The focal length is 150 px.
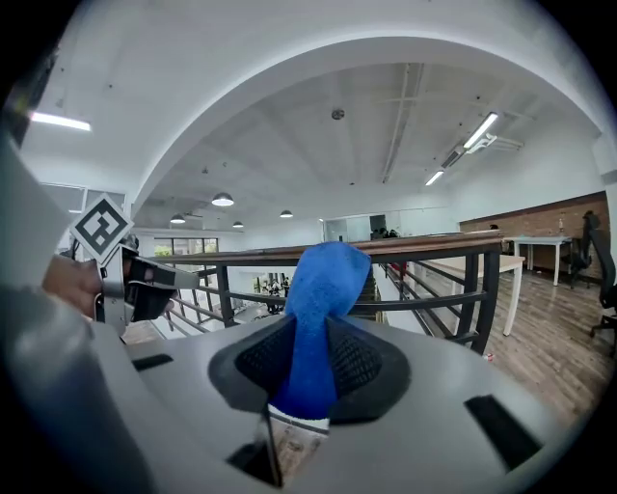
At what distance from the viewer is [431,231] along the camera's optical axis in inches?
200.51

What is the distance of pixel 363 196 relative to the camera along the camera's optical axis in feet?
20.006

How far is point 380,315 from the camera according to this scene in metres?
3.527

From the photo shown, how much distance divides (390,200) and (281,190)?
489.0 cm

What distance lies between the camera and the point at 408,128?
2.465 m

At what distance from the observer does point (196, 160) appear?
9.979 feet

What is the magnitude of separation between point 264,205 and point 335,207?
12.541ft

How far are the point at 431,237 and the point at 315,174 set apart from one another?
5.501 m

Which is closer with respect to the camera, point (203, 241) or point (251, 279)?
point (203, 241)

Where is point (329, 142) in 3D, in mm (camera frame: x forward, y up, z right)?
(3455, 2684, 495)

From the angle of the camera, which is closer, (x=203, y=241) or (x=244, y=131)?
(x=244, y=131)

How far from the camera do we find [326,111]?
94.22 inches

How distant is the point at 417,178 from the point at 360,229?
3754mm

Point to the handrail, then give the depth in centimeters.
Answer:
(435, 245), 41.6 centimeters

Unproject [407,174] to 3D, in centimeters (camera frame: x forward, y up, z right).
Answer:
(481.8, 267.7, 380.4)

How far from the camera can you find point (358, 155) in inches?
160.67

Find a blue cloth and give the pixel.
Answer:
(323, 285)

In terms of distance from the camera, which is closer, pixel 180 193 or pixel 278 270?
pixel 180 193

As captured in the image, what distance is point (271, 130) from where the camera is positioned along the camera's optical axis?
2842mm
